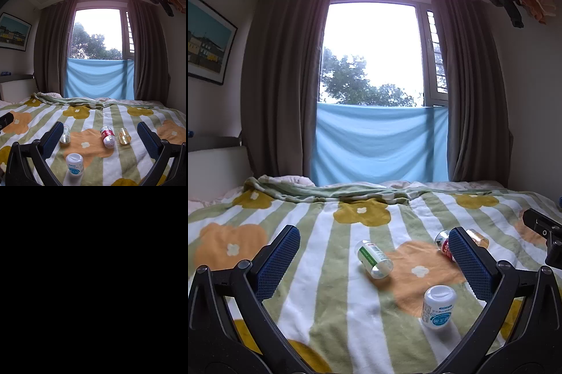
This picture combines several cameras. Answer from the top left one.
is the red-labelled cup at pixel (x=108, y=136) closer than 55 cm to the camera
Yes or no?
Yes.
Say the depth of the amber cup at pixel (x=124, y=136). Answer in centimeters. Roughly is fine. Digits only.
38
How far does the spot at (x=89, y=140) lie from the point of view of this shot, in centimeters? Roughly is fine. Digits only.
42
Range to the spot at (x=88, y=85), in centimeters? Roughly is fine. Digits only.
134
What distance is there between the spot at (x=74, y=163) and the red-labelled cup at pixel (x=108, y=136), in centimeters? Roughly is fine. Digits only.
21
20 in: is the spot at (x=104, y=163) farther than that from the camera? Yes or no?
No.
